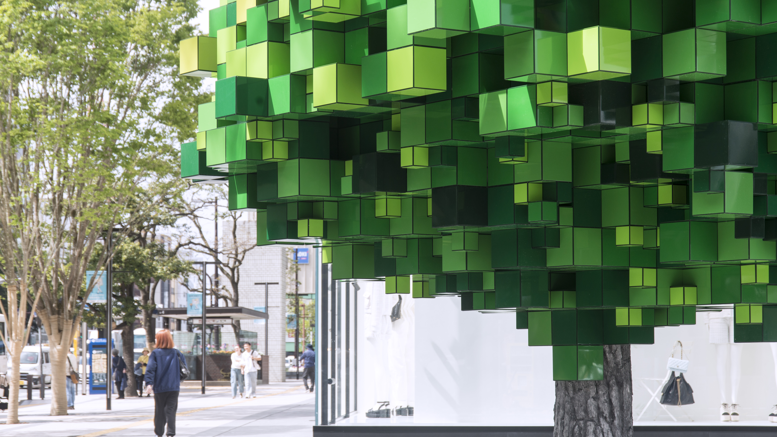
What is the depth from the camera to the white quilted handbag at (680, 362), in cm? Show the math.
Edge pixels: (678, 340), (678, 372)
Actual span across the line of sight ≈ 32.6 cm
Apparent span = 372 − 340 = 32 px
Focal length ≈ 1720 px
Distance = focal length × actual span / apparent span = 1720 × 32.6 / 32 = 1752.2 cm
